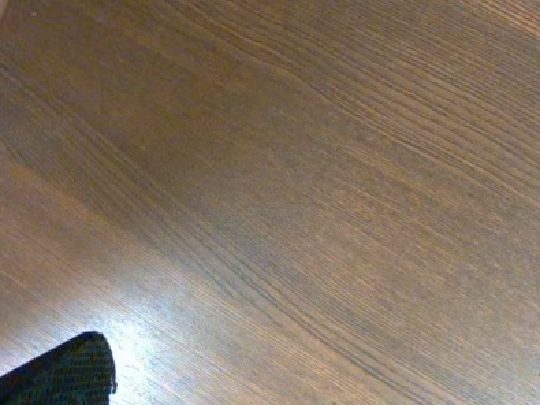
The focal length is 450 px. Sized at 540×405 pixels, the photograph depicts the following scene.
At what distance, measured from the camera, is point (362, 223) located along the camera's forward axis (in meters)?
0.329

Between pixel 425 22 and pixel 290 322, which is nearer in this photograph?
pixel 425 22

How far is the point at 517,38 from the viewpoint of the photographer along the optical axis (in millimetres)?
285

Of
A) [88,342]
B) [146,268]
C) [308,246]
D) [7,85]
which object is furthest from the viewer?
[7,85]

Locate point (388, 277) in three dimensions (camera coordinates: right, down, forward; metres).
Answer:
(0.090, 0.056, 0.324)

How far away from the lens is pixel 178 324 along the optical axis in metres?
0.387

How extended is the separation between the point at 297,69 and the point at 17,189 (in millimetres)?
281

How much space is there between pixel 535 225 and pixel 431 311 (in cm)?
9.6

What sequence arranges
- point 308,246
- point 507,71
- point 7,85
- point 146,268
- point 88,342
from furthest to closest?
point 7,85 > point 146,268 > point 308,246 > point 507,71 > point 88,342

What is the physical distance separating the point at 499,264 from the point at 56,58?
406 mm

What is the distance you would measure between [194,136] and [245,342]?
17.3 cm

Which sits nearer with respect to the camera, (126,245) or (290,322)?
(290,322)

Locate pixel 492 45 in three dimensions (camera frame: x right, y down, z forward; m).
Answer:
(0.157, -0.111, 0.291)

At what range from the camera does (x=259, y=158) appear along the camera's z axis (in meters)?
0.355

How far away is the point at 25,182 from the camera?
434mm

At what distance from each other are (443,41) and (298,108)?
117 mm

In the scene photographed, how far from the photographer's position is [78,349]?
9.0 centimetres

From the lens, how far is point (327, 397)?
346mm

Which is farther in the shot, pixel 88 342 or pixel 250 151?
pixel 250 151

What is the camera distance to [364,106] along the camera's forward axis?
0.325m

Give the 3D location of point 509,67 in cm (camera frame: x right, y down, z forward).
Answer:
(16.7, -9.4, 28.8)

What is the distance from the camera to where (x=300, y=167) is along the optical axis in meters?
0.344

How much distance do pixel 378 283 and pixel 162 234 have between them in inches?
7.24
